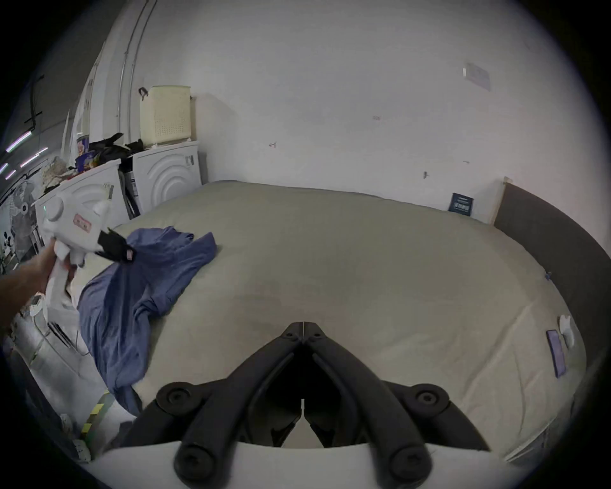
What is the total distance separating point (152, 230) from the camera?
1.695 feet

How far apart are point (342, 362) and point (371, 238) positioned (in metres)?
0.503

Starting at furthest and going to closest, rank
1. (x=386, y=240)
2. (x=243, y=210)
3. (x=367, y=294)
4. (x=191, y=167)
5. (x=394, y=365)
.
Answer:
(x=191, y=167), (x=243, y=210), (x=386, y=240), (x=367, y=294), (x=394, y=365)

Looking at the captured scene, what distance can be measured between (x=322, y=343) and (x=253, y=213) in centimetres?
64.3

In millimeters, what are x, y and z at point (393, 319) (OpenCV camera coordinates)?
(156, 132, 281)

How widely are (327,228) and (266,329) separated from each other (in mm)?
390

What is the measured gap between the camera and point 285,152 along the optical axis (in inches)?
41.83

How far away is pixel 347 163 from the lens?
99.1 cm

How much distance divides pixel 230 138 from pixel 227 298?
1.258 metres

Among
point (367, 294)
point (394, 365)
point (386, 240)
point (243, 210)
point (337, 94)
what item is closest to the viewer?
point (394, 365)

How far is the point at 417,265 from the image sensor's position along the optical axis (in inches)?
16.20

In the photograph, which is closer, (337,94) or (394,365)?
(394,365)

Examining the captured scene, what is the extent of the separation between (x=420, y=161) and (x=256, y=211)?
94.6 centimetres

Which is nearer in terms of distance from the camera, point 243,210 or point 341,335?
point 341,335

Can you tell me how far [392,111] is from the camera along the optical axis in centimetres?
75.9

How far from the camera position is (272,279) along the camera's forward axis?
36.4cm

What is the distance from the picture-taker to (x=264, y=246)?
469 millimetres

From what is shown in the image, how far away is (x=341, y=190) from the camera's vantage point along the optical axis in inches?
42.65

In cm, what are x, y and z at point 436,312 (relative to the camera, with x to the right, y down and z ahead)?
(26.0, 13.4, 28.2)

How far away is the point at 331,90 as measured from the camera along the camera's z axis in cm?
79.3

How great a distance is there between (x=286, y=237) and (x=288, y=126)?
858 mm

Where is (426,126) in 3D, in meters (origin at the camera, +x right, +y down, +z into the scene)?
(0.686, -0.670, 0.731)

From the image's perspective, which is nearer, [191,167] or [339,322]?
[339,322]
